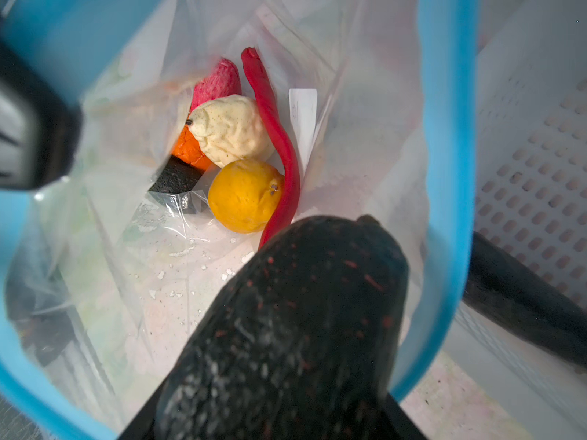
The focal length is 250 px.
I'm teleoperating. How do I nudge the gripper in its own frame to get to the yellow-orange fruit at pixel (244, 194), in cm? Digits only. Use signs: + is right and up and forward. [-1, 2, 13]
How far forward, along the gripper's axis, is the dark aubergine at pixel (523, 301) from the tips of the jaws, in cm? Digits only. 6
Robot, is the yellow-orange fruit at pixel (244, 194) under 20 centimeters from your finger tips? Yep.
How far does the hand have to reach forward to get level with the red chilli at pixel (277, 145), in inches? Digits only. 7
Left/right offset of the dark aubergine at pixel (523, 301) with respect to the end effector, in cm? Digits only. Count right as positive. 17
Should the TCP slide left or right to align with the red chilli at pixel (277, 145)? right
